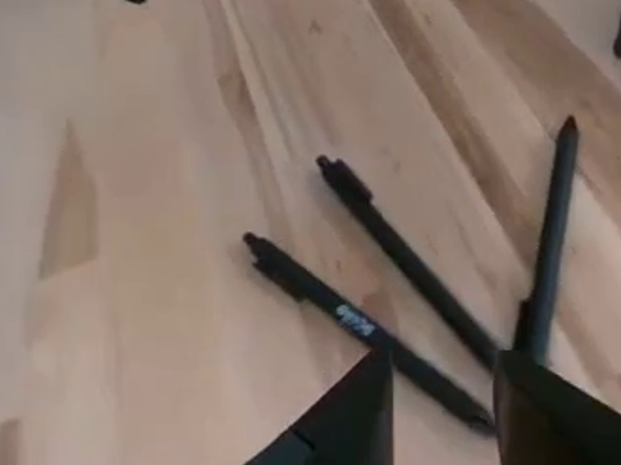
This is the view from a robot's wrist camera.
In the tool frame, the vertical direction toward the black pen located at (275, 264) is down.
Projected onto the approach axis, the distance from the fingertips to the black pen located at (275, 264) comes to 15.4 centimetres.
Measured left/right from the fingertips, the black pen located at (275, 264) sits 6.2 centimetres left.
